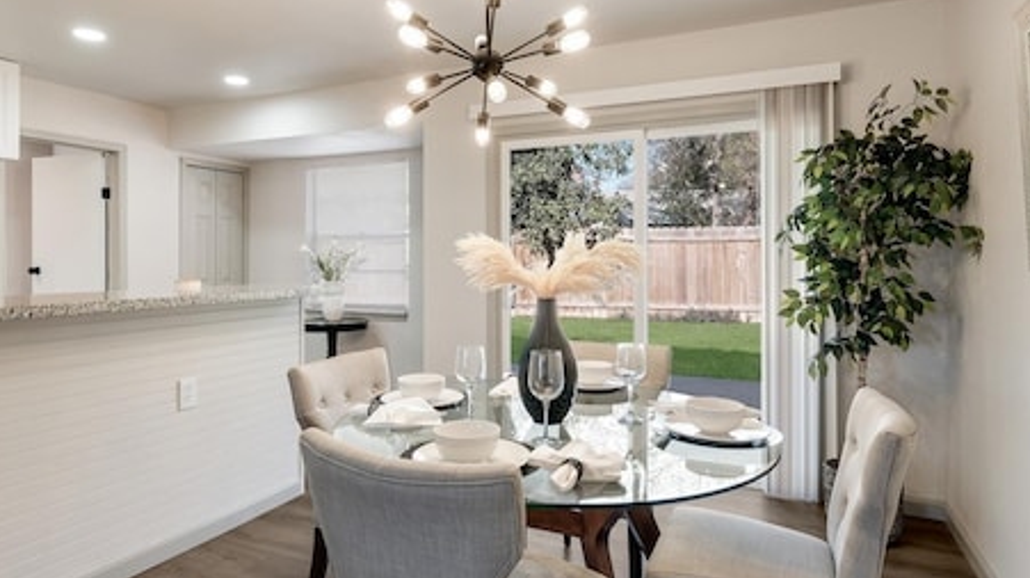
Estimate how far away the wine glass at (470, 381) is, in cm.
216.4
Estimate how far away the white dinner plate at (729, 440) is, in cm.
190.0
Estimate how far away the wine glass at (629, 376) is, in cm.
214.1
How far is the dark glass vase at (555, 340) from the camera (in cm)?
204.3
